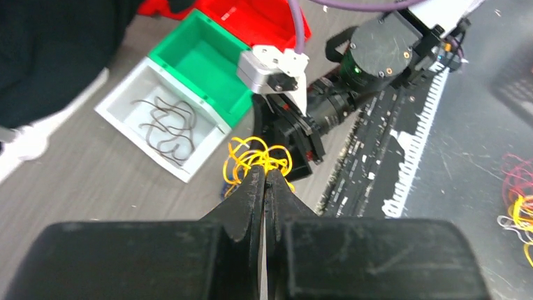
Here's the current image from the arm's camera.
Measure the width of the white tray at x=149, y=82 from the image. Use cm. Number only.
12.0

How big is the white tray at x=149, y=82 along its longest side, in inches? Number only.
7.3

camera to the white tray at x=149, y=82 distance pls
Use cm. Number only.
53.4

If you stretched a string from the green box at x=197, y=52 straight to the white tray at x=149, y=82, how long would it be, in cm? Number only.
11.4

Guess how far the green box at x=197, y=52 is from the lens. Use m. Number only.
0.589

